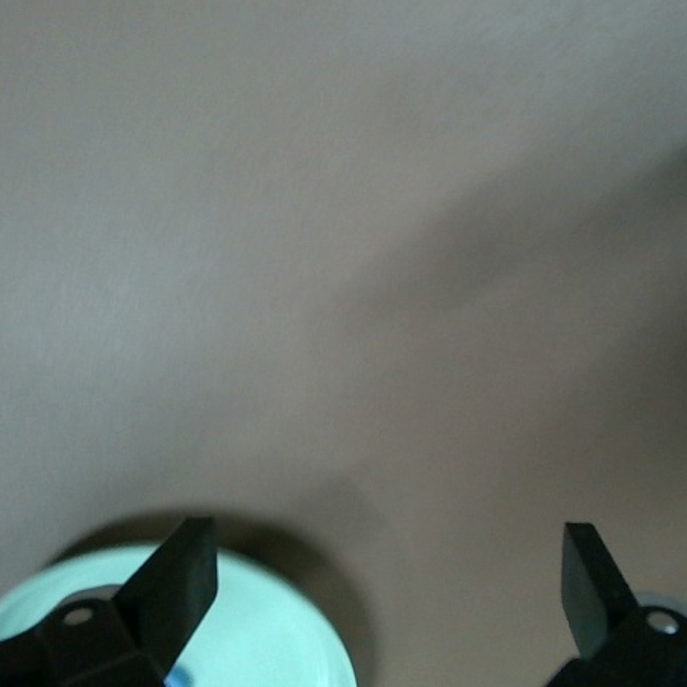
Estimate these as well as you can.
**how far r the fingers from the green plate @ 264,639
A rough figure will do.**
About 0.20 meters

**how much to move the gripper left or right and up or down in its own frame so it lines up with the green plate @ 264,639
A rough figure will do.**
Left: 0.08 meters; down: 0.12 meters

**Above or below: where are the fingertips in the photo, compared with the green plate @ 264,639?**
Above

